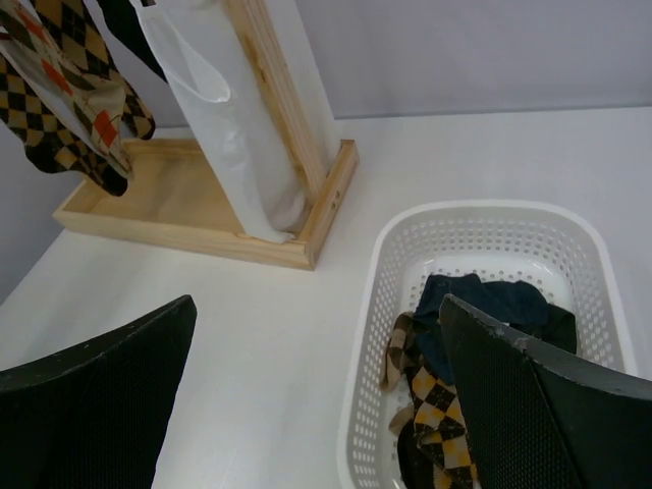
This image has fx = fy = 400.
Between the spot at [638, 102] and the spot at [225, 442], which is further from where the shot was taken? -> spot at [638, 102]
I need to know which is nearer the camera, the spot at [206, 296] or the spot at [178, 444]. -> spot at [178, 444]
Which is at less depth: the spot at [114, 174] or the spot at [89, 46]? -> spot at [89, 46]
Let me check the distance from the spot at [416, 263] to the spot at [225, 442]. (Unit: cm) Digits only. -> 32.5
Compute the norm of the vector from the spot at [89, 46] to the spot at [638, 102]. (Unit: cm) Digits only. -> 83.7
